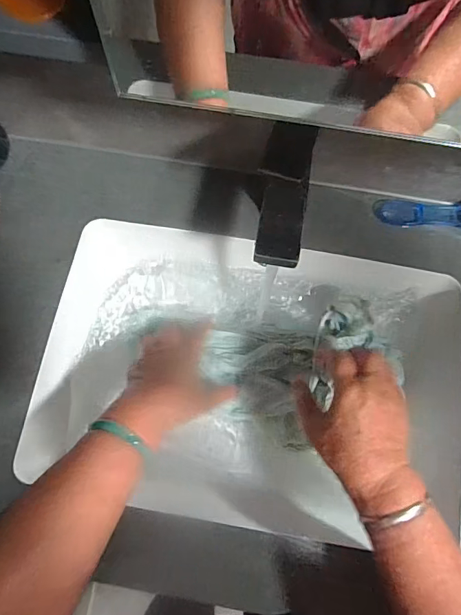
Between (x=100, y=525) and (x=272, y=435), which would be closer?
(x=100, y=525)

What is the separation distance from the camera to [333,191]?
1.881 ft

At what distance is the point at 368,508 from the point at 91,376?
0.37 m

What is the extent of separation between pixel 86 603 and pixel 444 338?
1.15 metres

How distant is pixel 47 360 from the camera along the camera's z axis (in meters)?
0.51

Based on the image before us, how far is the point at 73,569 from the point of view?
337 millimetres

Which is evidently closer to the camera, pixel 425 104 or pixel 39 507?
pixel 39 507

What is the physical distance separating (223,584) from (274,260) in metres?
0.33

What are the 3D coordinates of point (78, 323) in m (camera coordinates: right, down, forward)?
(-0.204, 0.021, 0.564)

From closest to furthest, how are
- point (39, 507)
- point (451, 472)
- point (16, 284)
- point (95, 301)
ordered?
point (39, 507) → point (451, 472) → point (16, 284) → point (95, 301)

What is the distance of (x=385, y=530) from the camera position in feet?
1.20

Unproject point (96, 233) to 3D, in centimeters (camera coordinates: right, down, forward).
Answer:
(-18.4, -10.3, 57.6)

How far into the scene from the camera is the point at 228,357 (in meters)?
0.57

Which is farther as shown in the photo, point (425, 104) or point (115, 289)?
point (115, 289)

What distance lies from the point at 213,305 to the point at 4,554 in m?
0.40

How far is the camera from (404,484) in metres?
0.38

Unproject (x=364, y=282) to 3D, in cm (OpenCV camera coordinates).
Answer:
(18.8, -3.6, 59.3)

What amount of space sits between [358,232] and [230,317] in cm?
21.6

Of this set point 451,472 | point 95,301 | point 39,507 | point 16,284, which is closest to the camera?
point 39,507

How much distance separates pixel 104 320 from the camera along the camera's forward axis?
61.2 centimetres

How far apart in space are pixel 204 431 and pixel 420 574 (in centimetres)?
30.8

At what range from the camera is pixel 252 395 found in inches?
22.50

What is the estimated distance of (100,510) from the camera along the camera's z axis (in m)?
0.37
